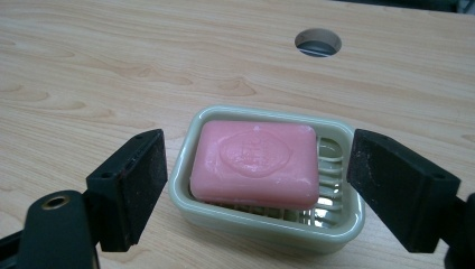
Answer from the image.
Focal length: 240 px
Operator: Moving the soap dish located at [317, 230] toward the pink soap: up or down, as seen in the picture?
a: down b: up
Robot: b
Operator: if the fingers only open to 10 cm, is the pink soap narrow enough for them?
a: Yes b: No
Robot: a
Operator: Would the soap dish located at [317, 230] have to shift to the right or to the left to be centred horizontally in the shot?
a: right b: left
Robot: b
